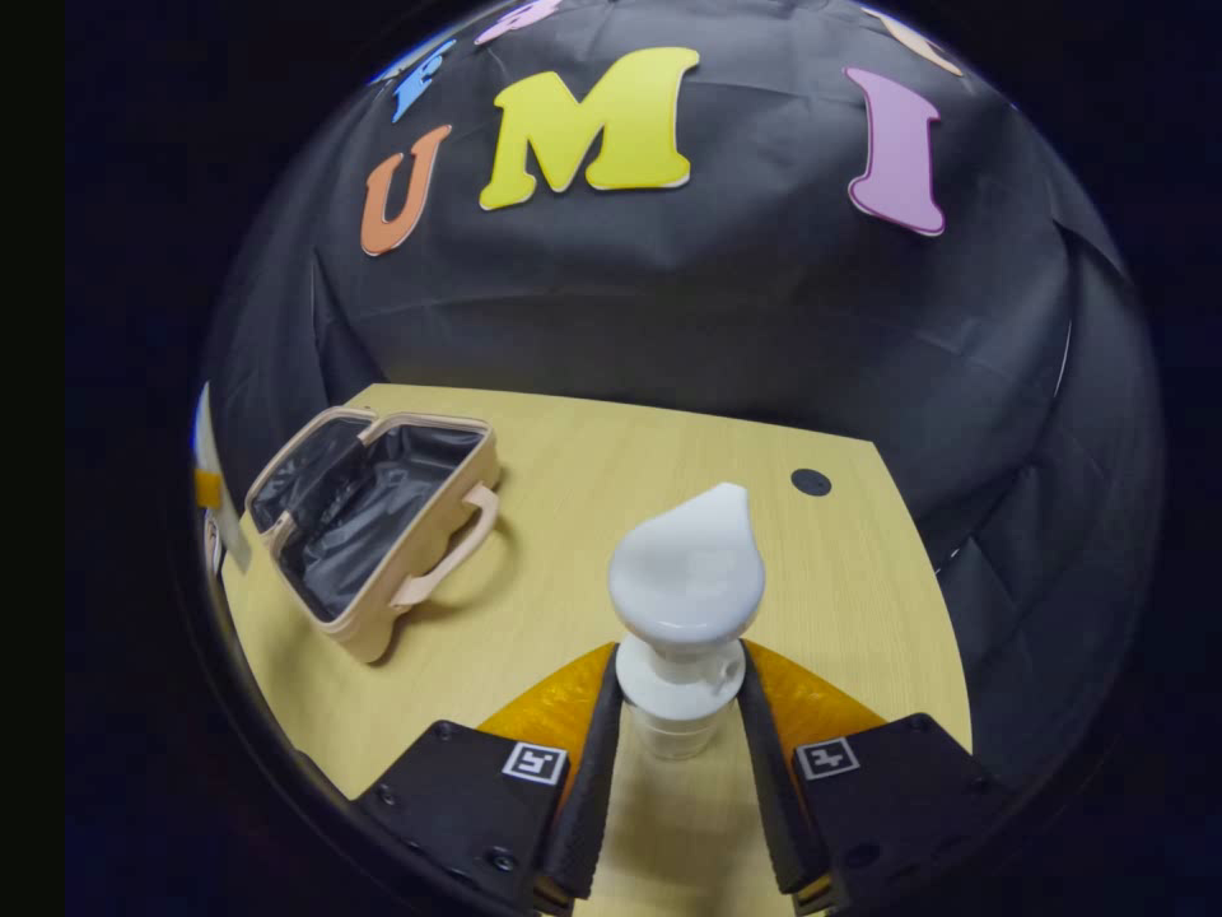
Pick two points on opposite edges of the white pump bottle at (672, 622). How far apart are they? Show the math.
Physical span ≈ 2.6 cm
Opposite edges: (626, 626), (753, 616)
Span in pixels = √((753 − 626)² + (626 − 616)²) = 127 px
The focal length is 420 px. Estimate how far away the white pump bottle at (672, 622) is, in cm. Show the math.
Depth = focal length × physical span / span in pixels = 420 × 2.6 / 127 = 8.6 cm
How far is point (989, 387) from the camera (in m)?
0.542
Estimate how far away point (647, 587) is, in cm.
8.5
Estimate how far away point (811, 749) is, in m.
0.071
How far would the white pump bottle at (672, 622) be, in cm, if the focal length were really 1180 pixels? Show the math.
Depth = focal length × physical span / span in pixels = 1180 × 2.6 / 127 = 24.2 cm
